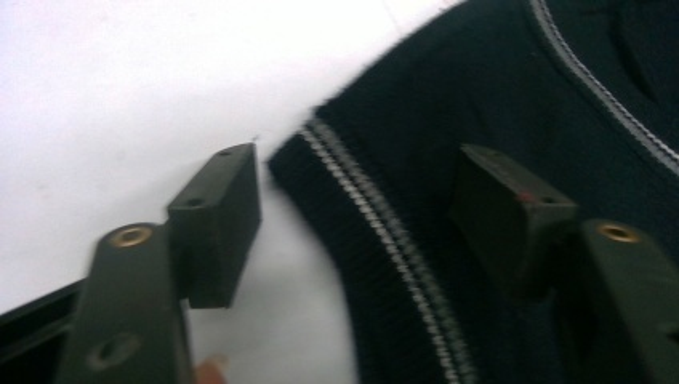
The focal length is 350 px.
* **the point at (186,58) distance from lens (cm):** 12
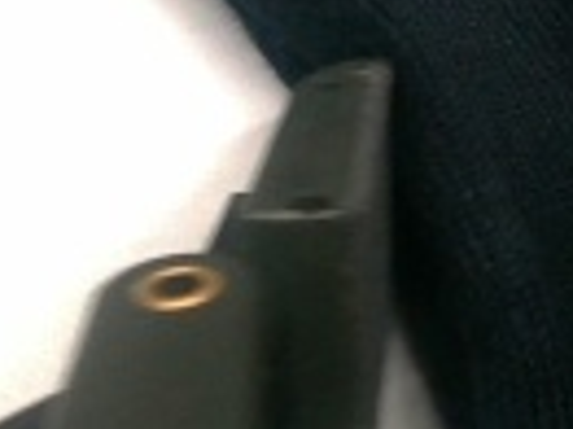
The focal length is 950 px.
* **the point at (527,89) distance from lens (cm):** 11
